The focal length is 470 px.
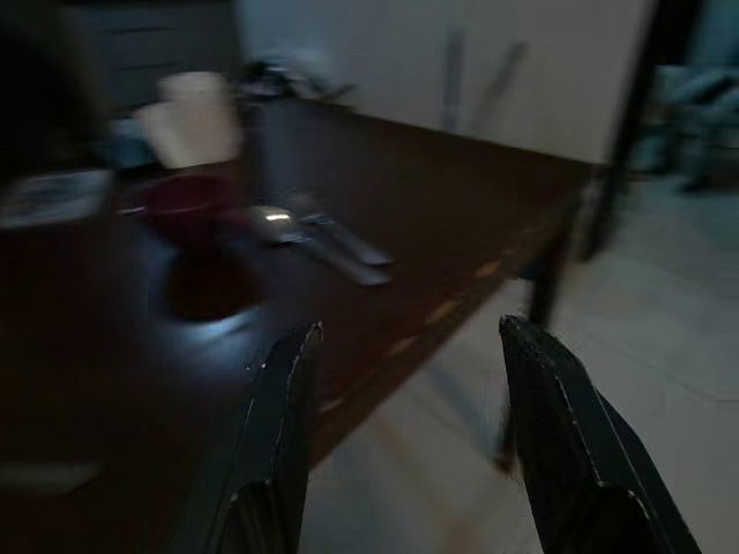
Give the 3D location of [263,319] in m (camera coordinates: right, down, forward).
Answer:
(-0.096, 0.038, 0.417)

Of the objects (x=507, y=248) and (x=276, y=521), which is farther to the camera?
(x=507, y=248)

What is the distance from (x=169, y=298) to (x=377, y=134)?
0.522 meters

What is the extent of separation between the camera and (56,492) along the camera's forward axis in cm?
28.6

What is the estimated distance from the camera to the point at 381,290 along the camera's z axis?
448 mm

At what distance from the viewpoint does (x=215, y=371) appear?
0.366 metres

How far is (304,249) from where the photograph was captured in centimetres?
51.5

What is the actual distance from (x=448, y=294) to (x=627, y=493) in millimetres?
376

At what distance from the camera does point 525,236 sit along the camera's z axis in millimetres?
525

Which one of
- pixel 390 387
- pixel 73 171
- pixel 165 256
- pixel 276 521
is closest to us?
pixel 276 521

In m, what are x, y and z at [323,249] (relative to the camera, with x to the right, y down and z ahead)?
(-0.053, -0.028, 0.512)

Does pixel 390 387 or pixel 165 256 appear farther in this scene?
pixel 165 256

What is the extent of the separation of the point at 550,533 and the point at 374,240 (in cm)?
45.0

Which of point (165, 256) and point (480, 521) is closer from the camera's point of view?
point (165, 256)

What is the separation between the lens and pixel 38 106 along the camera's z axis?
0.842 m

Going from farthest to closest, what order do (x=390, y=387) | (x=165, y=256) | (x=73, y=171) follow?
(x=73, y=171), (x=165, y=256), (x=390, y=387)

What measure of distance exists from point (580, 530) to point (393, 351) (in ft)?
0.991

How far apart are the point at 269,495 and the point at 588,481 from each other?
0.046m

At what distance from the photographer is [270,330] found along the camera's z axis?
0.405m

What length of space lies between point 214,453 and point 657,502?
6.1 cm

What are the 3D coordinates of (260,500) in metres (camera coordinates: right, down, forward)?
(-0.016, 0.032, 0.066)

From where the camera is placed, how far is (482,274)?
1.532ft

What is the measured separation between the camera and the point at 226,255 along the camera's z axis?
20.22 inches
